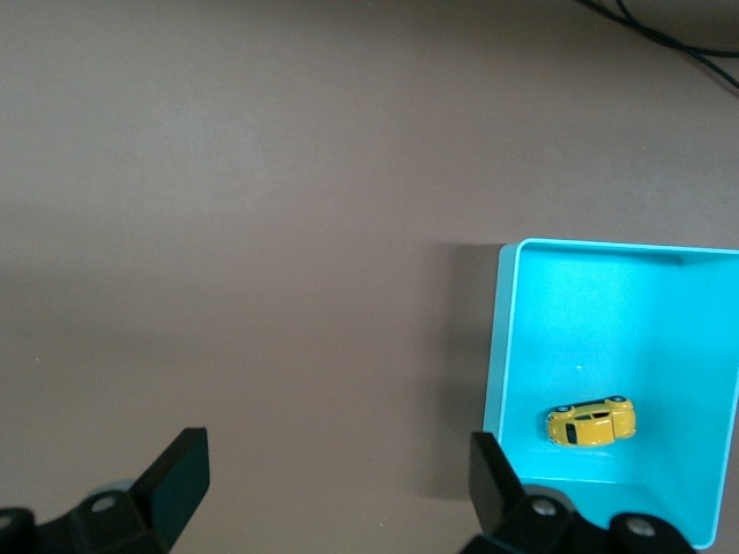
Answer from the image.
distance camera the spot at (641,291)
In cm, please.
54.3 cm.
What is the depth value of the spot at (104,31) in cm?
52.9 cm.
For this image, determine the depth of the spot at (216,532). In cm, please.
59.7 cm.
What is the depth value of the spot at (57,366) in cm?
57.7 cm.
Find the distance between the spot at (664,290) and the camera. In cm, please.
54.1 cm.
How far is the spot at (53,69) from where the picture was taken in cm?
53.5 cm.
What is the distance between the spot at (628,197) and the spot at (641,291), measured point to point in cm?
11.5 cm.
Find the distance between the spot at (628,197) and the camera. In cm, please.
53.3 cm.
